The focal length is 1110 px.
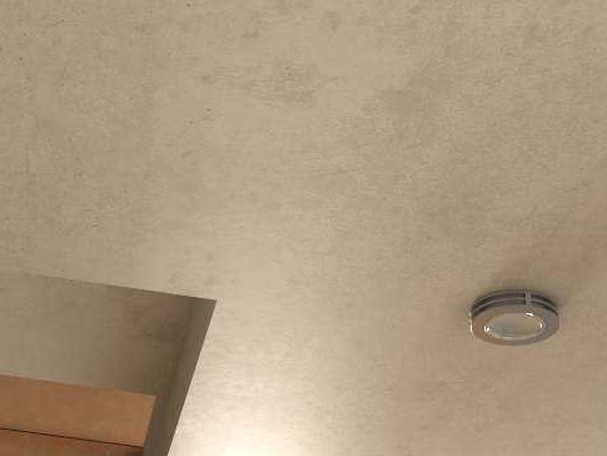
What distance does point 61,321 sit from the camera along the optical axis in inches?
123

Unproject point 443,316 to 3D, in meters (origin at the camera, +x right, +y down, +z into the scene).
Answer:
(0.29, 0.19, 2.37)

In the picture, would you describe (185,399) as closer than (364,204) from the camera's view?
No

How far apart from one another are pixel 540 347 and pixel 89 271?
3.24ft

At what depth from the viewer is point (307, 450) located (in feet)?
10.0

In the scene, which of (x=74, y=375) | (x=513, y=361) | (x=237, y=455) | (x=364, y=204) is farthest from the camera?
(x=74, y=375)

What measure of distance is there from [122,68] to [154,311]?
4.64ft

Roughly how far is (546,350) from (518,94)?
884 millimetres

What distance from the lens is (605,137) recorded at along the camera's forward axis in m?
1.84

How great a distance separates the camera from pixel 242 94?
177 cm

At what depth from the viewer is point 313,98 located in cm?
178

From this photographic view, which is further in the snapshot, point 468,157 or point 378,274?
point 378,274

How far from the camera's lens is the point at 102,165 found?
195 centimetres

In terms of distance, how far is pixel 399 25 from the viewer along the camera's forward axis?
1.63 m

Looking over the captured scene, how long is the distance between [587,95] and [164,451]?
198cm

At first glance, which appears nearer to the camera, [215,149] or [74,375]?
[215,149]

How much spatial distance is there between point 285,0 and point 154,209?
0.61m

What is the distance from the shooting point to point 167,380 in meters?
3.44

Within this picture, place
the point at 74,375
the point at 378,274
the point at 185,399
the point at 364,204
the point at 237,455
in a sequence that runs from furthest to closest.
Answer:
the point at 74,375 → the point at 237,455 → the point at 185,399 → the point at 378,274 → the point at 364,204

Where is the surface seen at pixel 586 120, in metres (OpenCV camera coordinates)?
(0.44, -0.17, 1.80)

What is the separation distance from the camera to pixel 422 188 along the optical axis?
6.48 feet

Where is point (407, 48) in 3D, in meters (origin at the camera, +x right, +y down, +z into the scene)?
(0.15, -0.26, 1.67)

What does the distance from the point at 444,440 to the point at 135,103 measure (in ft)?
4.98
